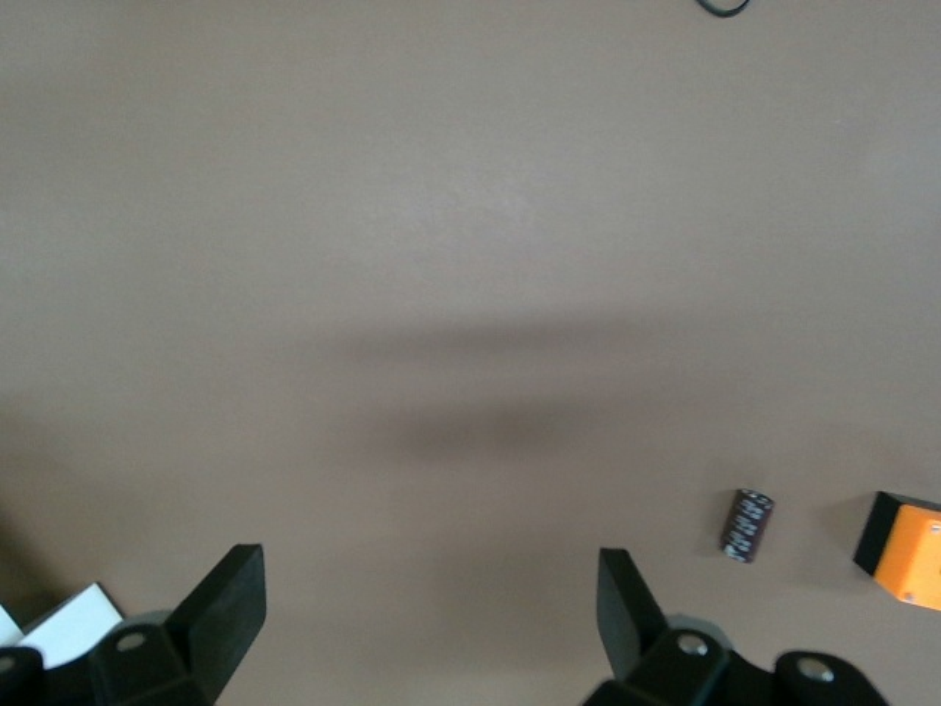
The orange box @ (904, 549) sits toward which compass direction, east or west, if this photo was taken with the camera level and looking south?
west
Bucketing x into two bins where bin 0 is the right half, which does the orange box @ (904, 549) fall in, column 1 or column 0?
column 0
